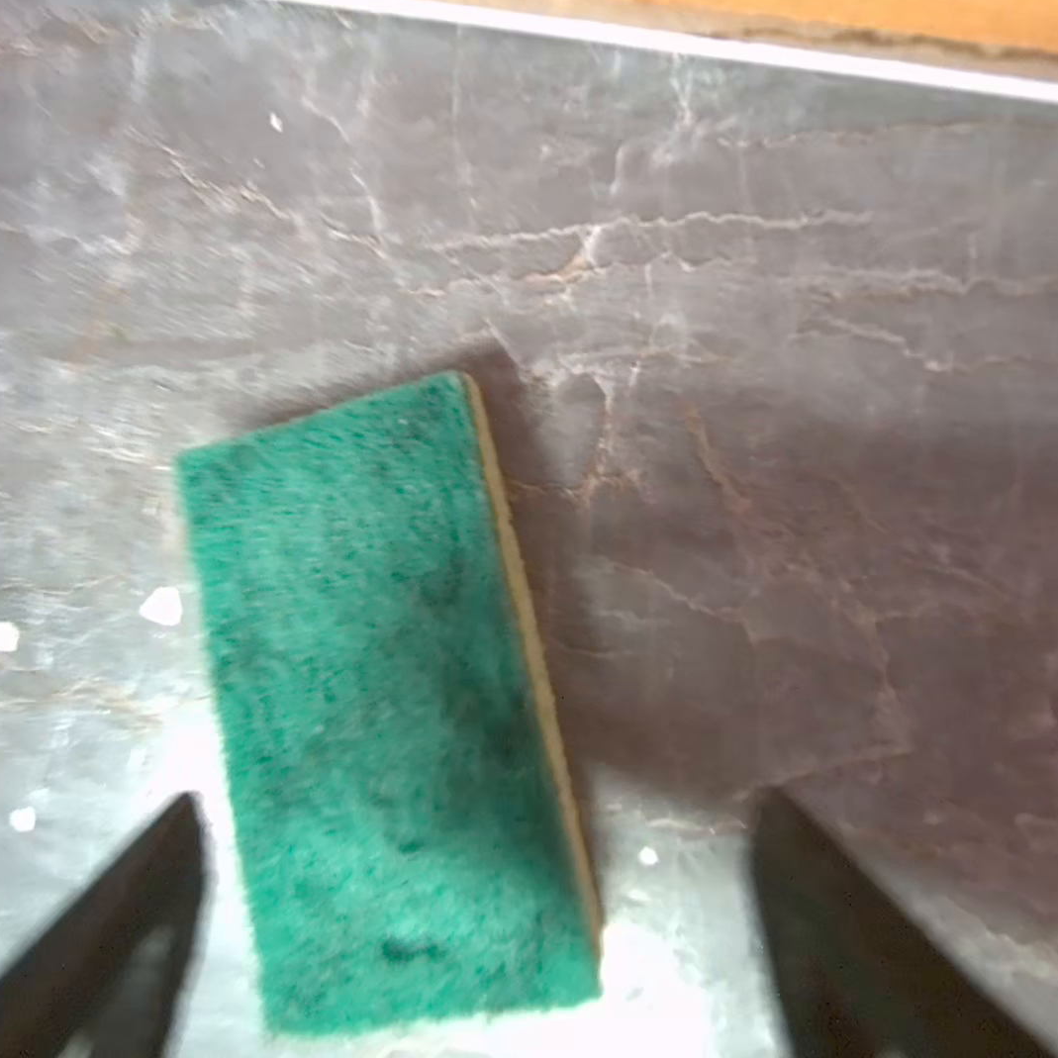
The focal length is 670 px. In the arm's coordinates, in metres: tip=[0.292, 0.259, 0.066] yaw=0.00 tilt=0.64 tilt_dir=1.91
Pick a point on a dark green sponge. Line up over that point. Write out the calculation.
Dark green sponge: pixel (393, 701)
Where the gripper would land: (507, 756)
Offset right in the picture ≈ -0.024 m
Offset up in the picture ≈ 0.009 m
Picture right, in the arm's axes = (cos(yaw), sin(yaw)) = (cos(0.00), sin(0.00)) = (1.000, 0.000)
Picture up, in the arm's axes = (-sin(yaw), cos(yaw)) = (0.000, 1.000)
Move = offset right × picture right + offset up × picture up = -0.024 × (1.000, 0.000) + 0.009 × (0.000, 1.000) = (-0.024, 0.009) m
Goal = tip + move = (0.292, 0.259) + (-0.024, 0.009) = (0.268, 0.268) m
Length of the move = √((-0.024)² + 0.009²) = 0.026 m
Already lined up (within 0.02 m)? 0.026 ≥ 0.02, so no
